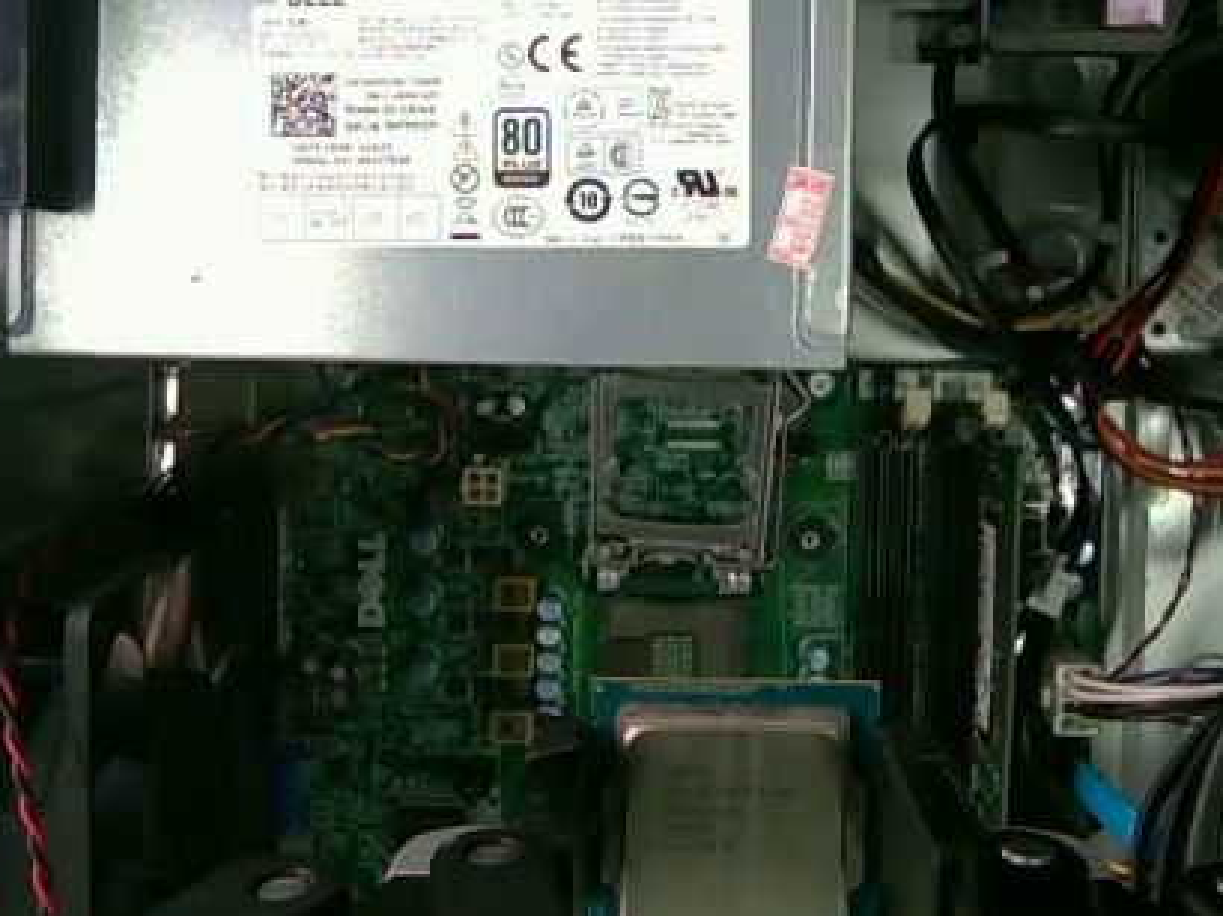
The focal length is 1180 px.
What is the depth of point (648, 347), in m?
0.184
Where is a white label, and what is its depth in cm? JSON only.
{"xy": [445, 108], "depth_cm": 18.3}
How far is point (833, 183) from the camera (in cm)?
18.4
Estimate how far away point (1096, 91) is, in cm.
33.4
